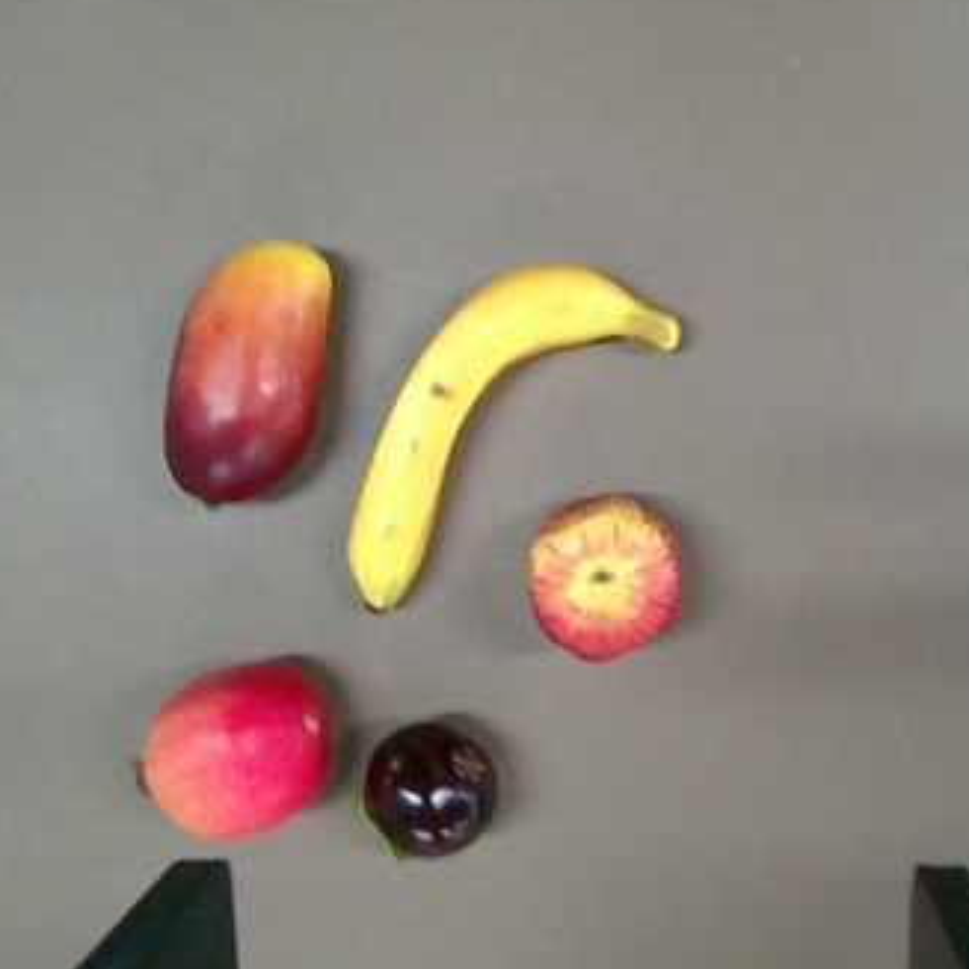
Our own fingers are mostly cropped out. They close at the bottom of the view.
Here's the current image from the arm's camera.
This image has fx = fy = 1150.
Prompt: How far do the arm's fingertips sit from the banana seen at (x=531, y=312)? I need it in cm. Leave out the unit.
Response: 38

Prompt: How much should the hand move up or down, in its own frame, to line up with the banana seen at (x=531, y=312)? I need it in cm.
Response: 11 up

